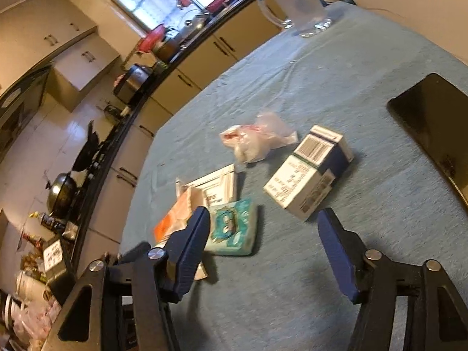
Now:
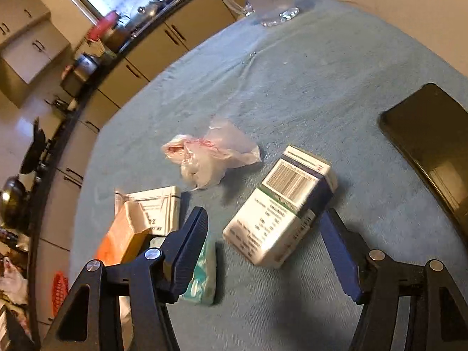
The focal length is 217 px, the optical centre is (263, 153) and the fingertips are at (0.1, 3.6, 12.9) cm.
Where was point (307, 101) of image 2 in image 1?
[334, 96]
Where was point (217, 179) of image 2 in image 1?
[263, 155]
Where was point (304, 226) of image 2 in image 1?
[326, 185]
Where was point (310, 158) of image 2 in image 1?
[329, 131]
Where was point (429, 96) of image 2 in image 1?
[431, 83]
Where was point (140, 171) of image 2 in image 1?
[197, 160]
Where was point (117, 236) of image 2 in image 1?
[176, 215]
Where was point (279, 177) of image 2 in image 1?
[306, 146]
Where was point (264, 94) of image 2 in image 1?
[301, 94]
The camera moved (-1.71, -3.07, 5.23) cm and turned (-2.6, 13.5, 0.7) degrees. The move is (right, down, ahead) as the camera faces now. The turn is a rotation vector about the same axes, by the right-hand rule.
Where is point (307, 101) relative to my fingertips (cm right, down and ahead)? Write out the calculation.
In image 1: (334, 96)
Lens distortion: too large to triangulate
Depth ~ 21.4 cm
Right of the camera ~ 4.5 cm
Down from the camera ~ -5.4 cm
Offset = (right, down, depth) - fingertips = (4.5, -5.4, 21.4) - (0.1, 3.6, 12.9) = (4.4, -9.0, 8.5) cm
If I closed now, would that point be between the fingertips? no
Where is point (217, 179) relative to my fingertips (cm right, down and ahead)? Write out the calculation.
In image 1: (263, 155)
Lens distortion: small
Corrected for the turn = (263, 155) rotated by (2.6, -13.5, -0.7) degrees = (211, 145)
Parallax in y = 145 - 179 = -34 px
Pixels from centre = 145 - 153 = -8 px
Depth = (focal length * move down - pixels from centre * move ahead) / parallax = (217 * (-3.07) - (-8) * 5.23) / (-34) = (-666.19 - (-41.84)) / (-34) = -624.35 / (-34) = 18.4 cm
Right of the camera = (x - centre x) * depth / focal length = (217 - 263) * 18.4 / 217 = -3.9 cm
Down from the camera = (y - centre y) * depth / focal length = (179 - 153) * 18.4 / 217 = 2.2 cm
Offset = (right, down, depth) - fingertips = (-3.9, 2.2, 18.4) - (0.1, 3.6, 12.9) = (-4.0, -1.4, 5.5) cm
If I closed now, would that point be between the fingertips? no
